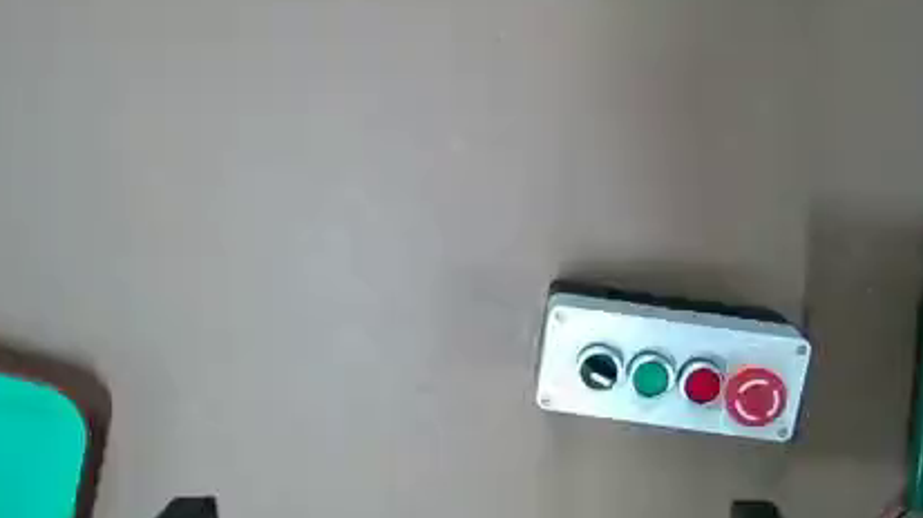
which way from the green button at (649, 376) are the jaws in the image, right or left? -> left
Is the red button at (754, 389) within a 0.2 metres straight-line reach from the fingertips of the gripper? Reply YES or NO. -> NO.
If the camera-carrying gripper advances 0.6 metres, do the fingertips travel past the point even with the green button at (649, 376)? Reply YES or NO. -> YES.
